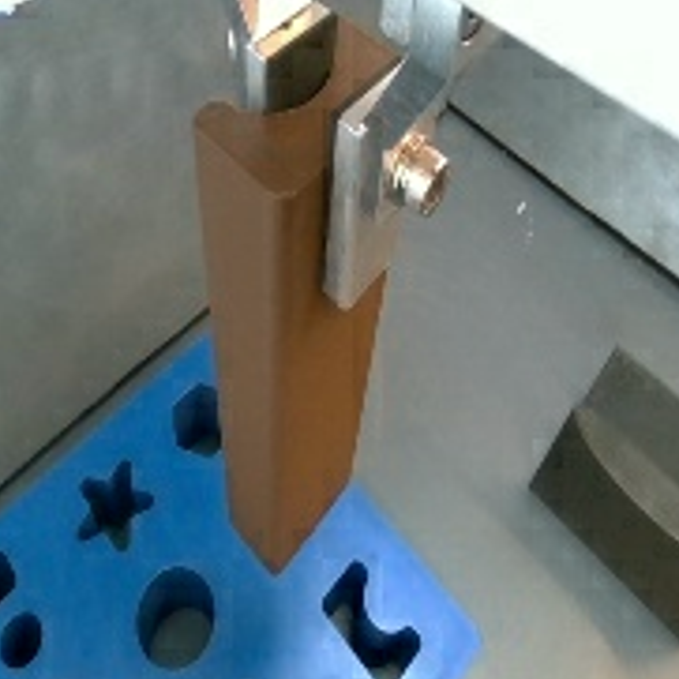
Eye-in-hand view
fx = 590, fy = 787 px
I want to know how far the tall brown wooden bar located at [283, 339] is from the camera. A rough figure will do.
~15 centimeters
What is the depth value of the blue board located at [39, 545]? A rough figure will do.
~32 centimeters
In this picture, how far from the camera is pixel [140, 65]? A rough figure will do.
~42 centimeters
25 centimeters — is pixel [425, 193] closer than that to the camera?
yes
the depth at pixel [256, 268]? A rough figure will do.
~14 centimeters
